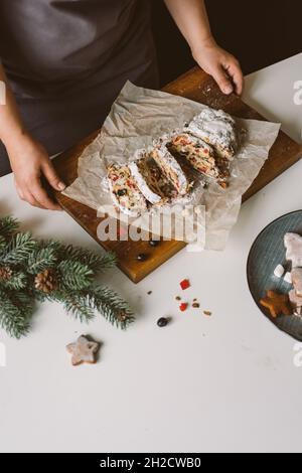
Along the camera's viewing axis, the sliced stollen at (196,154) is five feet out.
Looking through the camera, the star-shaped cookie at (83,351) is about five feet away.
The distance between the camera and the parchment paper at (152,124) comes out to six feet.
The distance between the camera and point (154,347) comes out to five feet.
Point (43,288) has a depth from the camera of five feet.
